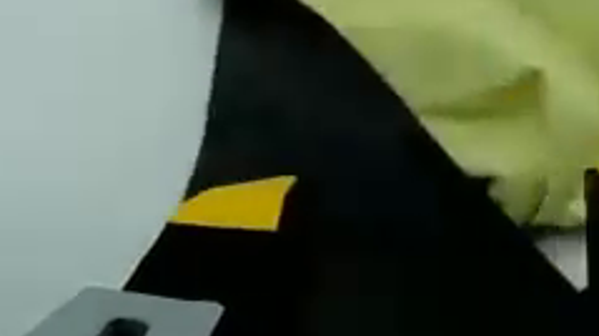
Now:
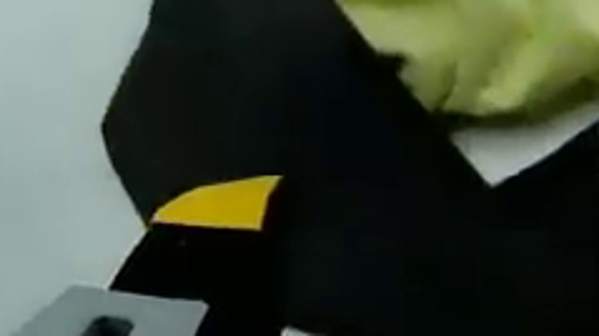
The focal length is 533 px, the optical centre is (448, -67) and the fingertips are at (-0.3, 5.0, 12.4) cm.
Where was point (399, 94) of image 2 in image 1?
[488, 208]
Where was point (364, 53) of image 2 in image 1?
[452, 172]
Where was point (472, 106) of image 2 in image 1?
[560, 218]
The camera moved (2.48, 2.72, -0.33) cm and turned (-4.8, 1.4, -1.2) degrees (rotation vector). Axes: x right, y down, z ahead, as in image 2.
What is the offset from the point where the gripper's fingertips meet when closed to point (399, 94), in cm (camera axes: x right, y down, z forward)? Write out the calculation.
In image 1: (488, 208)
Lens distortion: too large to triangulate
Depth by eye ≈ 17.7 cm
Right of the camera ≈ -1.7 cm
Down from the camera ≈ 5.5 cm
From the fingertips = (right, down, depth) − fingertips = (-1.7, 5.5, 17.7) − (-0.3, 5.0, 12.4) = (-1.4, 0.5, 5.3) cm
Between the fingers? no
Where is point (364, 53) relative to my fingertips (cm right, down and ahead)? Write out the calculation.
In image 1: (452, 172)
Lens distortion: noticeable, but triangulation still works here
Corrected for the turn = (452, 172) rotated by (4.8, -1.4, 1.2) degrees = (435, 120)
Disparity in x = 435 − 364 = 71 px
Pixels from centre = 435 − 448 = -13 px
Depth = (focal length × move right − pixels from centre × move ahead) / disparity = (533 × 2.48 − (-13) × (-0.33)) / 71 = (1321.84 − 4.29) / 71 = 1317.55 / 71 = 18.6 cm
Right of the camera = (x − centre x) × depth / focal length = (364 − 448) × 18.6 / 533 = -2.9 cm
Down from the camera = (y − centre y) × depth / focal length = (53 − (-67)) × 18.6 / 533 = 4.2 cm
From the fingertips = (right, down, depth) − fingertips = (-2.9, 4.2, 18.6) − (-0.3, 5.0, 12.4) = (-2.6, -0.8, 6.2) cm
Between the fingers? no
